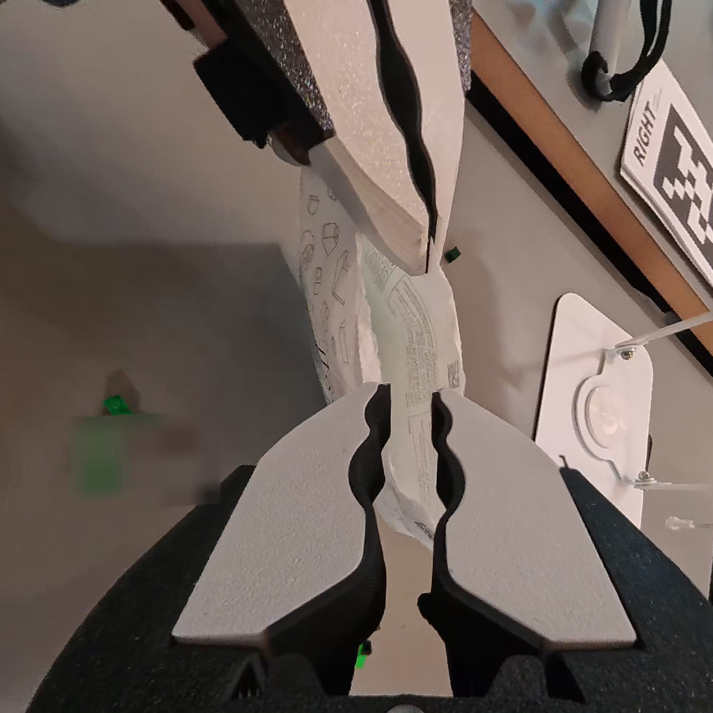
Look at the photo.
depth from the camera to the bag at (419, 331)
16.4 centimeters
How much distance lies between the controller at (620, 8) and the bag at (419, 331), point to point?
44.7 centimeters
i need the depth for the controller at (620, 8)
42.3 centimeters
